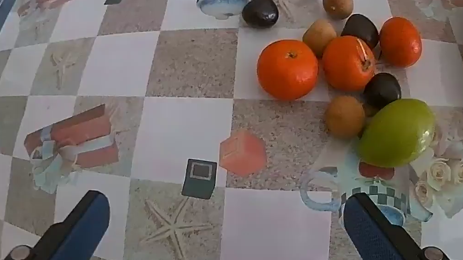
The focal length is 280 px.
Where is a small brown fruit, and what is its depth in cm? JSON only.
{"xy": [338, 3], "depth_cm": 19.0}
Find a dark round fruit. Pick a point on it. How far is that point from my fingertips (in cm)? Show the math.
Where the fingertips would meet: at (223, 183), depth: about 13.1 cm
Dark round fruit: at (261, 11), depth: about 19.8 cm
Forward = object depth - fingertip depth = 19.8 - 13.1 = 6.7 cm
Right of the fingertips: about 2.8 cm
Down from the fingertips: about -10.7 cm
Straight-line distance = sqrt(forward^2 + right^2 + down^2) = sqrt(6.7^2 + 2.8^2 + (-10.7)^2) = 12.9 cm
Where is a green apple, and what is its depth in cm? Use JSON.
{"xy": [399, 134], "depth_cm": 13.9}
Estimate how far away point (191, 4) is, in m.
0.233
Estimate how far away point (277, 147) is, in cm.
17.8
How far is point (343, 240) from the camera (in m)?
0.148
